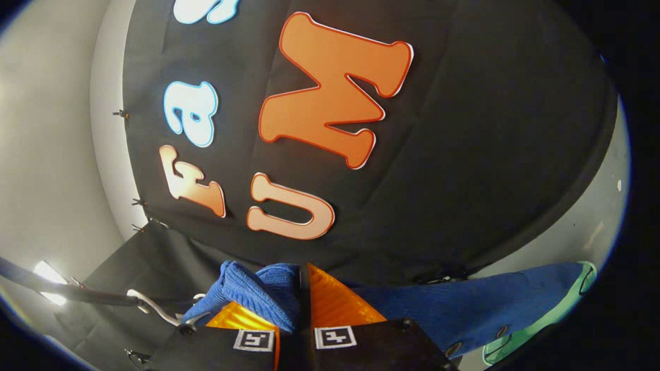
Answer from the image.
Q: Estimate the distance from the camera to the point at <214, 179>.
A. 102.4 cm
B. 72.5 cm
C. 144.6 cm
A: B.
Q: How far is it from the point at <435, 134> over to the point at <442, 118>?
A. 52.2 cm
B. 24.3 cm
C. 11.3 cm
D. 5.3 cm
A: D.
Q: What depth would a depth sensor at the camera report for the point at <435, 134>?
A. 54.1 cm
B. 28.4 cm
A: A.
Q: closer to camera: the point at <442, 118> or the point at <237, 152>?
A. the point at <237, 152>
B. the point at <442, 118>
A: B.
Q: Looking at this photo, what's the depth of the point at <338, 161>?
A. 62.6 cm
B. 93.3 cm
A: A.
Q: What's the z-distance of the point at <446, 80> from the camera?
A. 22.2 cm
B. 31.6 cm
C. 15.6 cm
D. 45.0 cm
A: D.
Q: Quick one: depth of the point at <177, 197>?
A. 212.6 cm
B. 81.2 cm
C. 131.4 cm
A: B.
Q: Distance between the point at <214, 179> and the point at <237, 152> please
A. 28.8 cm
B. 16.8 cm
C. 9.8 cm
A: B.
